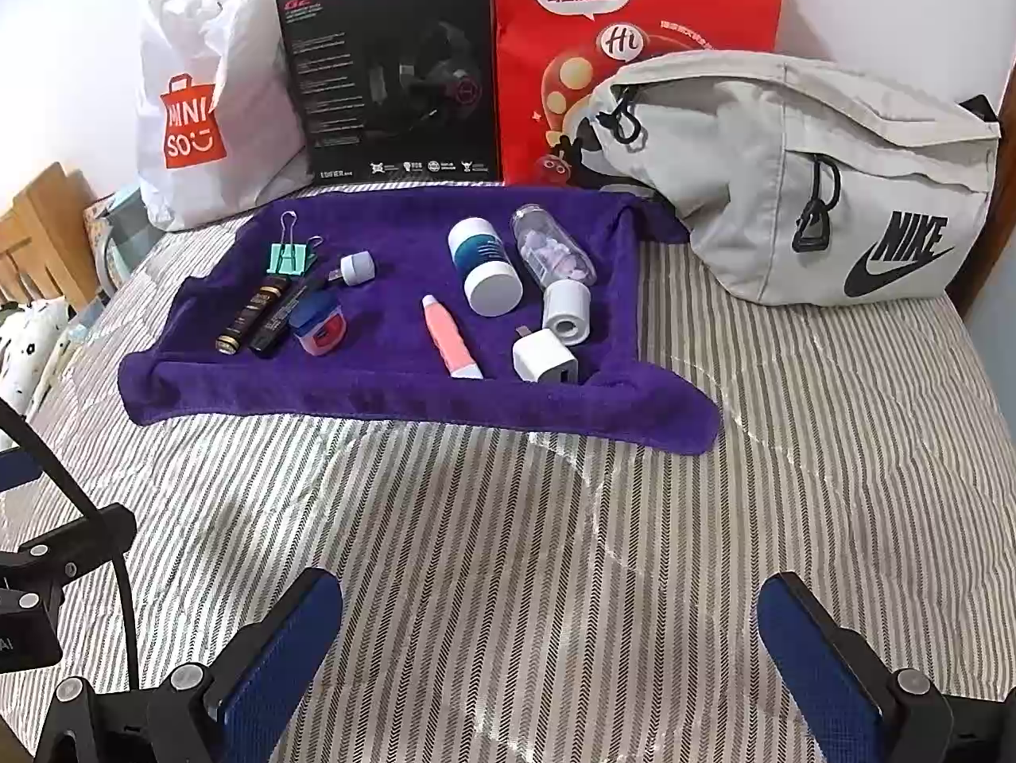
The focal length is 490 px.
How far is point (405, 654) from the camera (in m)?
0.203
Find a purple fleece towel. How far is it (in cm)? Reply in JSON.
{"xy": [352, 223], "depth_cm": 37.5}
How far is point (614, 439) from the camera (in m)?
0.266
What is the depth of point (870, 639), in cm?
19.9
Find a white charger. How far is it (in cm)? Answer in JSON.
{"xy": [542, 360], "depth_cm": 26.1}
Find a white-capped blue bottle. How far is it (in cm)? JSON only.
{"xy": [494, 287], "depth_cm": 29.8}
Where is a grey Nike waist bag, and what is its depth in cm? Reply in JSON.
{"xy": [812, 180], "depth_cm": 24.6}
